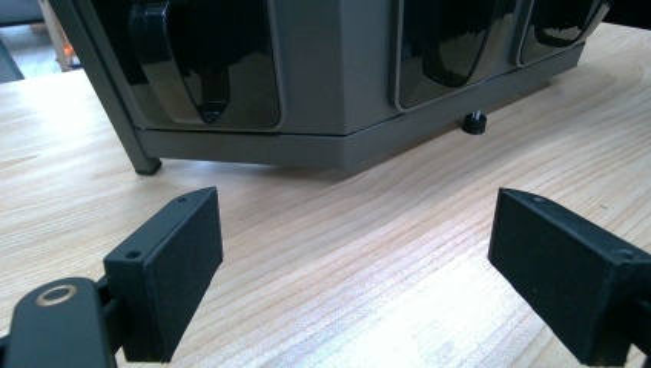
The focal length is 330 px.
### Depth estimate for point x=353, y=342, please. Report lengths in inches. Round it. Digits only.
5

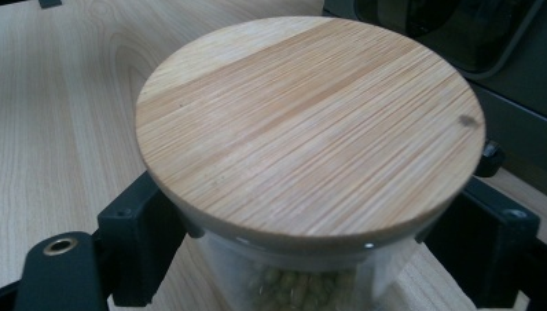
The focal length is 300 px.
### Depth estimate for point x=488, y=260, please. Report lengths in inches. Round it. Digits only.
3

